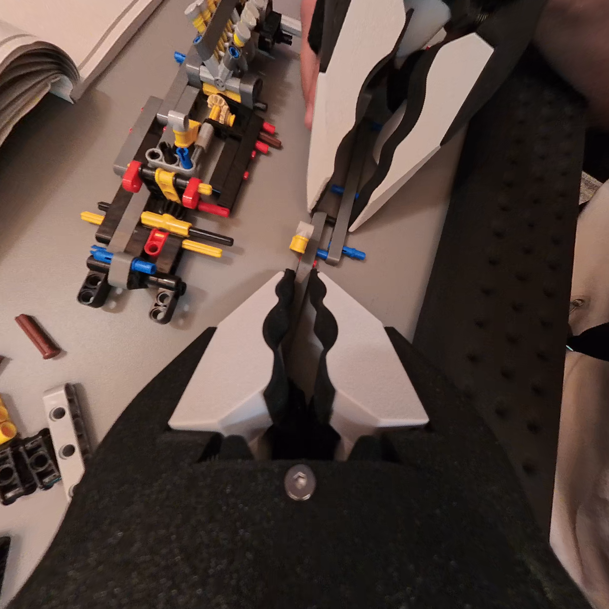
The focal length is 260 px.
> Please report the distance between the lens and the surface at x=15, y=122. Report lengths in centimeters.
12.3
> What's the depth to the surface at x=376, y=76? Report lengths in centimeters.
16.9
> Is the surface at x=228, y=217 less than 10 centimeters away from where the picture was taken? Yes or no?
No
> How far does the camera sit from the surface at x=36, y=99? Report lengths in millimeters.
128
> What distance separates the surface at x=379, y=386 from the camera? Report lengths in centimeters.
7.4
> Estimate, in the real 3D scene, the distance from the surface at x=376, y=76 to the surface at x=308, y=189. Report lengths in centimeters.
9.8
